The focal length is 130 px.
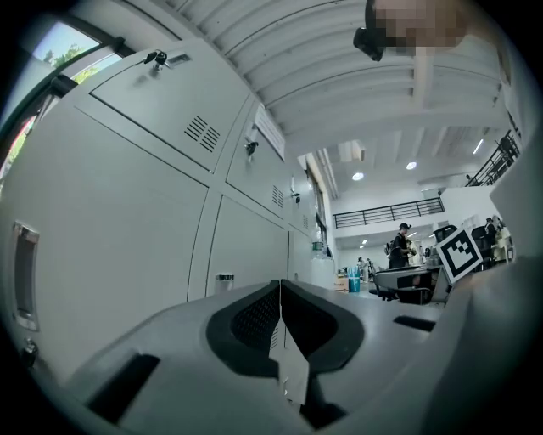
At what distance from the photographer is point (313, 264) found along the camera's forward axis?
0.677m

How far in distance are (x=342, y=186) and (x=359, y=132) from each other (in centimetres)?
505.1

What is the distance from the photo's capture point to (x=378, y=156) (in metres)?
3.744

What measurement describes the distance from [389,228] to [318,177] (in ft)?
12.892

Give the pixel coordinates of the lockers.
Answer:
(127, 213)

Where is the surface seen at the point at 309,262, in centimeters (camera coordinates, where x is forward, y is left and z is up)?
(63.0, -17.7, -23.6)

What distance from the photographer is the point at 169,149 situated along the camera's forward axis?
0.152m

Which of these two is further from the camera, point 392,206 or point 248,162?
point 392,206

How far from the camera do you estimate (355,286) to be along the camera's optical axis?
10.990ft

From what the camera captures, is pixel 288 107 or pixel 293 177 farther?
pixel 288 107

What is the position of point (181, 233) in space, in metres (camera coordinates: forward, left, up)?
(0.163, 0.136, -0.023)

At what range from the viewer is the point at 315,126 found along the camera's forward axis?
1.419m

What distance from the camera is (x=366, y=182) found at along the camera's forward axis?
16.499 feet

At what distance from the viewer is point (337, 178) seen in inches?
208.05

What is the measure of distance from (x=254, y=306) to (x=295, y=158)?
2.492ft

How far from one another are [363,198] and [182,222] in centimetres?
682.1

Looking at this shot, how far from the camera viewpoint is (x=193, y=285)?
6.36 inches

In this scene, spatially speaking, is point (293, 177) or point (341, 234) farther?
point (341, 234)
